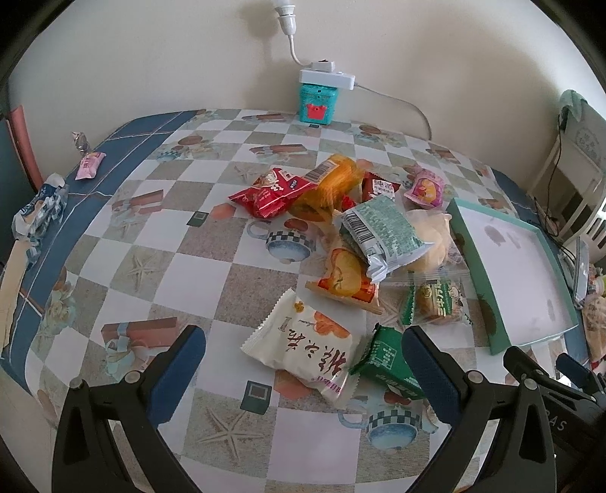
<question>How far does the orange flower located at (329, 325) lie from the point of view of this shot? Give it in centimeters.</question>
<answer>17.6 cm</answer>
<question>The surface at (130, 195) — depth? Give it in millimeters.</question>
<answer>276 mm</answer>
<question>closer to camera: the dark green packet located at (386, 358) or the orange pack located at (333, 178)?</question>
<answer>the dark green packet</answer>
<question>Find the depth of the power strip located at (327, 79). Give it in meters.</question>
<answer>0.377 m</answer>
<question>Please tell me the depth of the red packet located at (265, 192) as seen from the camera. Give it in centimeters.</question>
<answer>23.1 cm</answer>
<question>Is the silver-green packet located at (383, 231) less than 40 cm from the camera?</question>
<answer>yes</answer>
